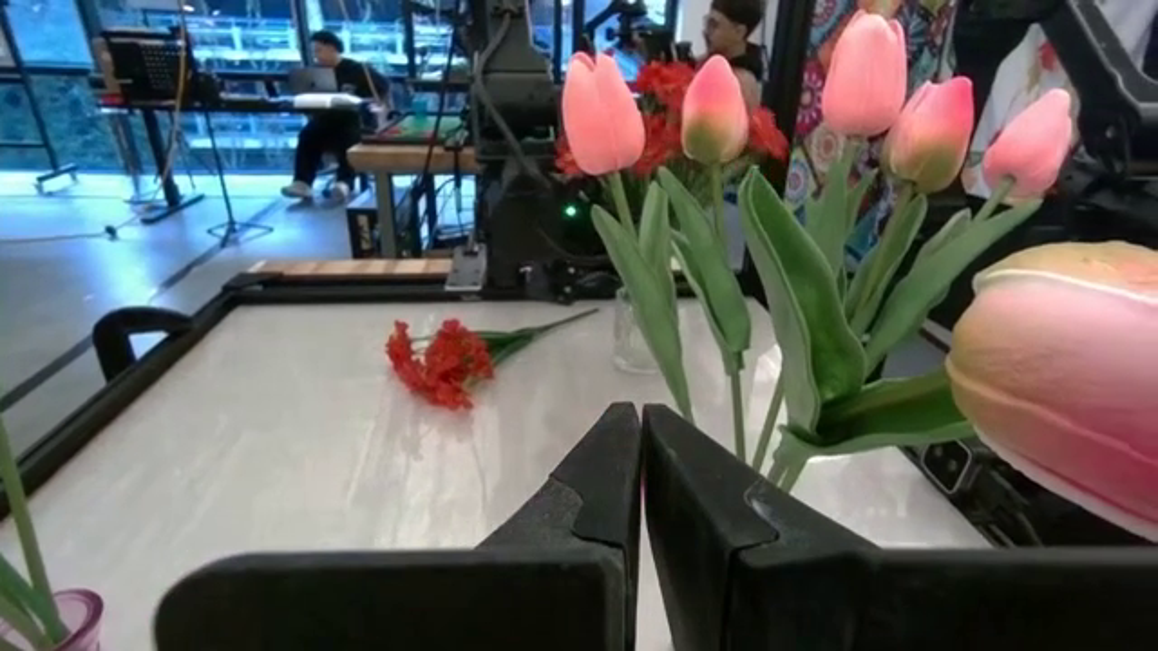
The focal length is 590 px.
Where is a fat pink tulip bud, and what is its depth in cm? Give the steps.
Location: (601, 109)
Edge pixels: (579, 52), (618, 169)
Size in the image = sqrt((618 - 579)^2 + (169 - 52)^2) = 123 px
Real size ≈ 4.7 cm
Depth = focal length * real size / size in the image = 590 * 4.7 / 123 = 22.5 cm
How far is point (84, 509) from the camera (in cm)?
43.2
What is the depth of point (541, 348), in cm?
68.8
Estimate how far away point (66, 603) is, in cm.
23.5
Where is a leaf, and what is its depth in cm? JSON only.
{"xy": [657, 319], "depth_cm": 25.5}
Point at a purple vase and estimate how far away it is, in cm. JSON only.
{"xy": [78, 603], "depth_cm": 23.6}
